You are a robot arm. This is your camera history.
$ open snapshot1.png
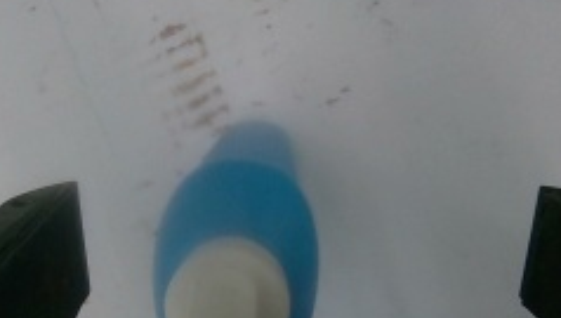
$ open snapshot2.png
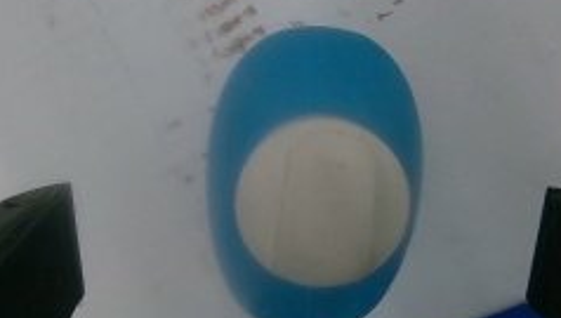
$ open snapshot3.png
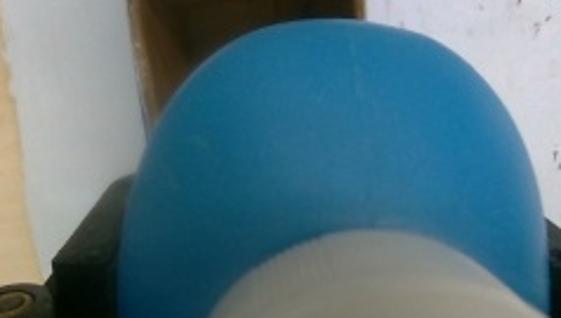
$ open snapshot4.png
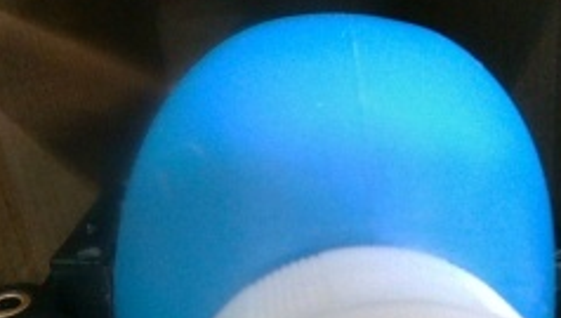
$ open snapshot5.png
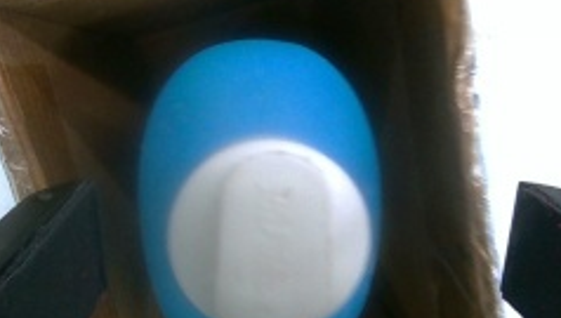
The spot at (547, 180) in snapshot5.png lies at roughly 28.6 cm from the camera.
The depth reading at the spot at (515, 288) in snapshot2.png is 29.5 cm.
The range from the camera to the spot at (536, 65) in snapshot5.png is 27.9 cm.
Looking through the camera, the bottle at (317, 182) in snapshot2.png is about 9.2 cm away.
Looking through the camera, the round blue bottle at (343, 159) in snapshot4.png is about 6.6 cm away.
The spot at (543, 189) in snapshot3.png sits 40.9 cm from the camera.
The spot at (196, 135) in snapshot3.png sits 8.5 cm from the camera.
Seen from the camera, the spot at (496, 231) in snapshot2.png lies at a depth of 29.0 cm.
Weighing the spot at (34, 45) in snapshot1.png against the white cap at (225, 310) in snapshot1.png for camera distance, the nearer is the white cap at (225, 310) in snapshot1.png.
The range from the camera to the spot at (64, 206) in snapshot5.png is 8.3 cm.
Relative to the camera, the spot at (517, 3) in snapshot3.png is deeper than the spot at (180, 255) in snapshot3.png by 30.6 cm.
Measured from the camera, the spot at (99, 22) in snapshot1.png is 29.5 cm away.
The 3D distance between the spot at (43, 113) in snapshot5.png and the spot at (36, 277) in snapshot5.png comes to 6.5 cm.
